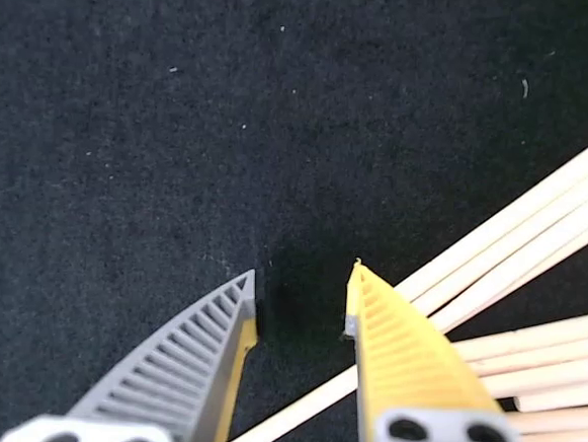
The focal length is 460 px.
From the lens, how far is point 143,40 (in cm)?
12.4

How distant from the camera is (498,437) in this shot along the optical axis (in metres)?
0.07

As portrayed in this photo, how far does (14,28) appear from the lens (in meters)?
0.13

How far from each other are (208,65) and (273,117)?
0.02 m

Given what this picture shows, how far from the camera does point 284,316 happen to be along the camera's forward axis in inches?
5.17

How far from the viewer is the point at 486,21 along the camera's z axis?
12.0cm

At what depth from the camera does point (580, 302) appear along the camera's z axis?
12.8 centimetres

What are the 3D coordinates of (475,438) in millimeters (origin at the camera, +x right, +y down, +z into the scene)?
(28, 33, 71)

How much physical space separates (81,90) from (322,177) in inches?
2.80

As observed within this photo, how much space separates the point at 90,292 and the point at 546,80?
138 mm

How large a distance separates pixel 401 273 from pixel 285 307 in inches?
1.33

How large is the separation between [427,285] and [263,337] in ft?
0.16

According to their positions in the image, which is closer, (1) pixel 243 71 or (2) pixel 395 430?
(2) pixel 395 430

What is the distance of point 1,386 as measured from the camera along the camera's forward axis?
0.14 metres

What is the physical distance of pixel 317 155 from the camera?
0.13 meters

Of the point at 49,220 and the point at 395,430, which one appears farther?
the point at 49,220

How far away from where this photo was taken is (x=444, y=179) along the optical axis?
125mm

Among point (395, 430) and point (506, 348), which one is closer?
point (395, 430)

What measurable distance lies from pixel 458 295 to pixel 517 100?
5.4cm

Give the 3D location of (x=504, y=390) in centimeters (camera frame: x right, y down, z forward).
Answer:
(5.7, 4.6, 12.6)

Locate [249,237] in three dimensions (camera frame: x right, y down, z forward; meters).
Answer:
(-0.013, 0.005, 0.129)
